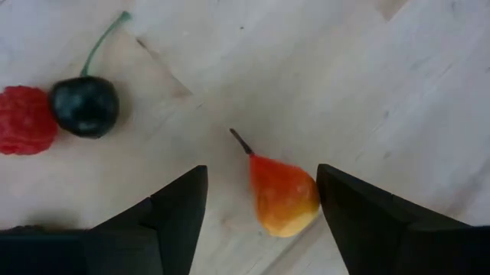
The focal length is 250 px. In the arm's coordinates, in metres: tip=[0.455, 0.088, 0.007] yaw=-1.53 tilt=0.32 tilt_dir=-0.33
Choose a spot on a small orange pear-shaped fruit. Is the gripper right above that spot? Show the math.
Small orange pear-shaped fruit: at (285, 190)
Going straight down, the gripper lands at: (267, 178)
Gap right in the picture ≈ 0.005 m
Gap up in the picture ≈ -0.002 m
Picture right, in the arm's axes = (cos(yaw), sin(yaw)) = (cos(-1.53), sin(-1.53)) = (0.041, -0.999)
Picture up, in the arm's axes = (-sin(yaw), cos(yaw)) = (0.999, 0.041)
Move = gap right * picture right + gap up * picture up = 0.005 * (0.041, -0.999) + (-0.002) * (0.999, 0.041) = (-0.002, -0.005) m
New position = tip + move = (0.455, 0.088) + (-0.002, -0.005) = (0.453, 0.083) m
Length of the move = sqrt((-0.002)^2 + (-0.005)^2) = 0.005 m
Lined up (within 0.02 m)? 0.005 < 0.02, so yes
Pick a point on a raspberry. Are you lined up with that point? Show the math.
Raspberry: at (27, 123)
Going straight down, the gripper lands at: (267, 178)
Gap right in the picture ≈ -0.090 m
Gap up in the picture ≈ 0.025 m
Picture right, in the arm's axes = (cos(yaw), sin(yaw)) = (cos(-1.53), sin(-1.53)) = (0.041, -0.999)
Picture up, in the arm's axes = (-sin(yaw), cos(yaw)) = (0.999, 0.041)
Move = gap right * picture right + gap up * picture up = -0.090 * (0.041, -0.999) + 0.025 * (0.999, 0.041) = (0.021, 0.091) m
New position = tip + move = (0.455, 0.088) + (0.021, 0.091) = (0.476, 0.179) m
Length of the move = sqrt(0.021^2 + 0.091^2) = 0.093 m
Lined up (within 0.02 m)? 0.093 >= 0.02, so no
